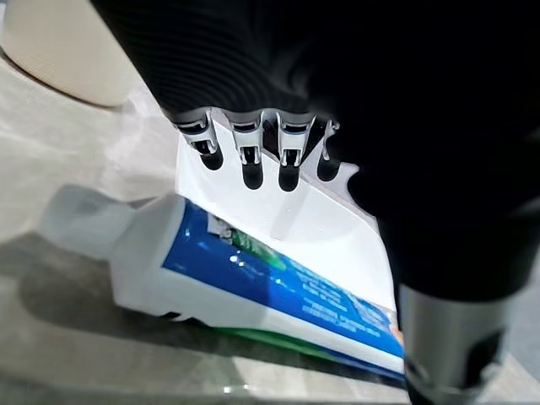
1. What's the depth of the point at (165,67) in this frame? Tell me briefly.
Around 7.6 centimetres.
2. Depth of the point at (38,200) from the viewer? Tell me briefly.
The point at (38,200) sits about 12.2 centimetres away.
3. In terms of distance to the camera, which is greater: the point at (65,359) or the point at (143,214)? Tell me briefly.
I'd go with the point at (143,214).
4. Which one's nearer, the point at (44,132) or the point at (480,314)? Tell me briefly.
Going with the point at (480,314).
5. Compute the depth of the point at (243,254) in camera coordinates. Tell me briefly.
Roughly 14.1 centimetres.
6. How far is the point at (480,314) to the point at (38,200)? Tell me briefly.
17.5 centimetres
